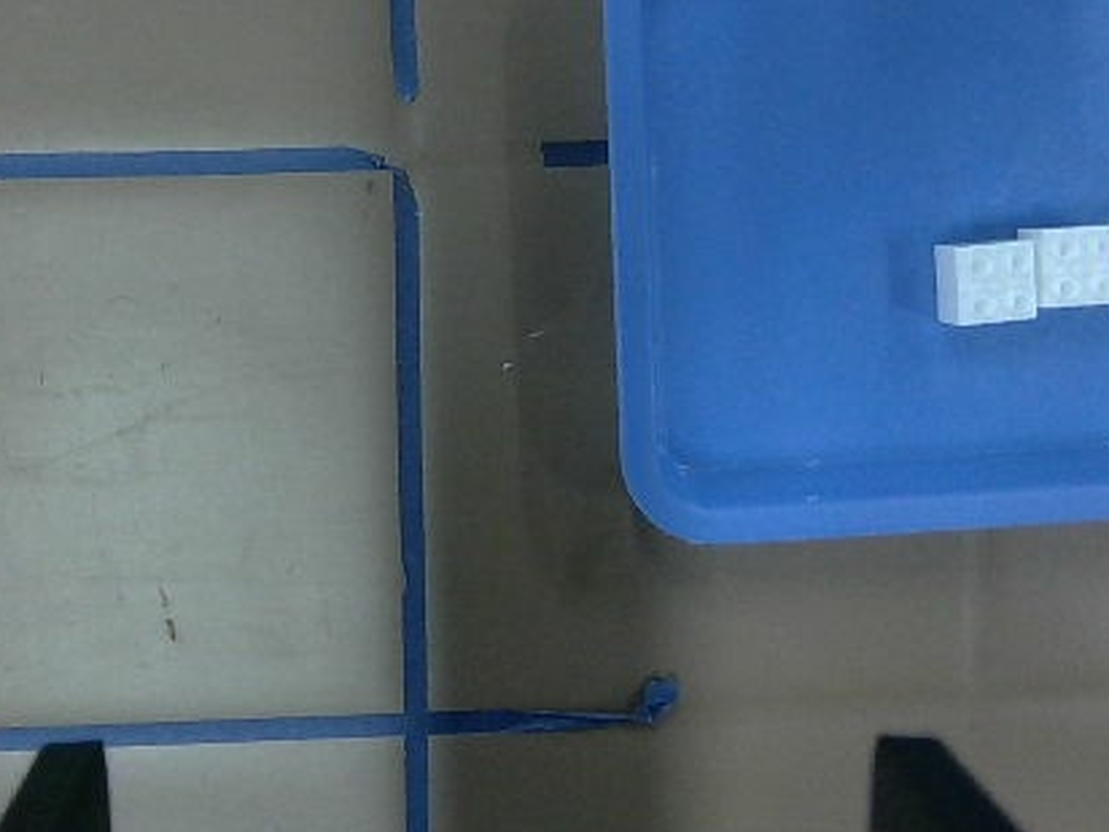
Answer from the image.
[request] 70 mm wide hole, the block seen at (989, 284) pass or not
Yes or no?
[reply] yes
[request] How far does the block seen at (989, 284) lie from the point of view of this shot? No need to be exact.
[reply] about 500 mm
